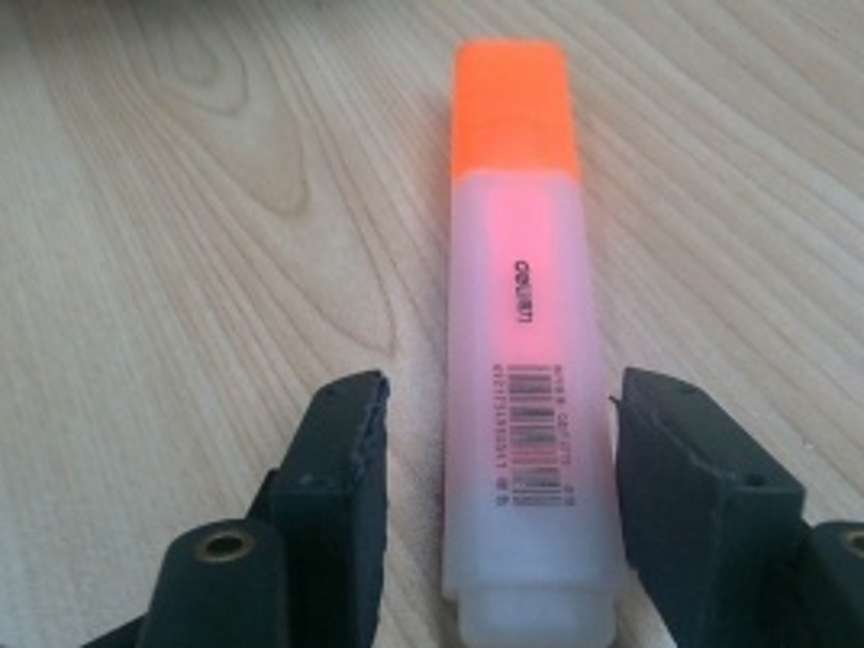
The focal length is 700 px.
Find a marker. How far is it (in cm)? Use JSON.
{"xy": [533, 520], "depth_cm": 8.5}
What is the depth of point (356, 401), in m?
0.089
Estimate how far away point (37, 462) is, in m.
0.118
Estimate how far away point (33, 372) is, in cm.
12.7
